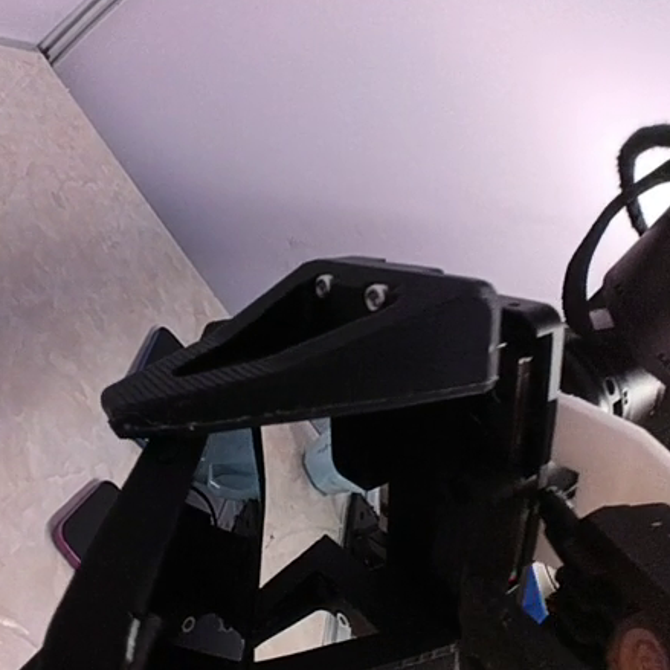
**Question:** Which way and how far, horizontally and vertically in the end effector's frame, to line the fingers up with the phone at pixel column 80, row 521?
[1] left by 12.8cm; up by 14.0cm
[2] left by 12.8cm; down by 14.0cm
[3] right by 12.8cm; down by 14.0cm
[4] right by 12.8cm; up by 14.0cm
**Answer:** 2

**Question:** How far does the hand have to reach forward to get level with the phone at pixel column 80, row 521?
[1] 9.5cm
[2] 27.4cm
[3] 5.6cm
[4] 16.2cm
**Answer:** 4

